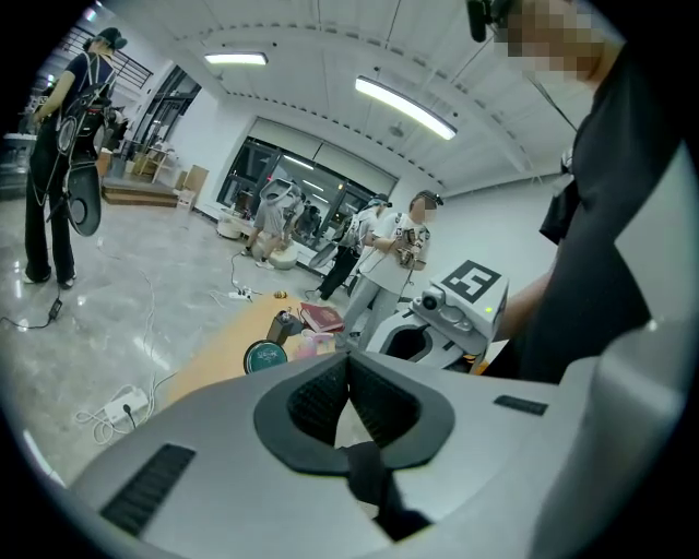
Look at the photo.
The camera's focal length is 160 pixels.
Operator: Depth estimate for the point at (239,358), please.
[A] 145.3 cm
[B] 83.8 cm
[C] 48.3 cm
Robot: [C]
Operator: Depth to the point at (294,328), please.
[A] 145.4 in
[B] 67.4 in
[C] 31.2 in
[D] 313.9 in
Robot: [C]
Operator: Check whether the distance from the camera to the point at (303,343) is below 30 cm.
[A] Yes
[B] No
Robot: [B]
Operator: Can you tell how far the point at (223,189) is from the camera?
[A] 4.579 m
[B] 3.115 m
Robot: [B]
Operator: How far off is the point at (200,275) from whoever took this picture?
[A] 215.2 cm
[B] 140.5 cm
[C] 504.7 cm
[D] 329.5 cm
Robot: [B]
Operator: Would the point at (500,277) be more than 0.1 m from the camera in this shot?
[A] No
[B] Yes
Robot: [B]
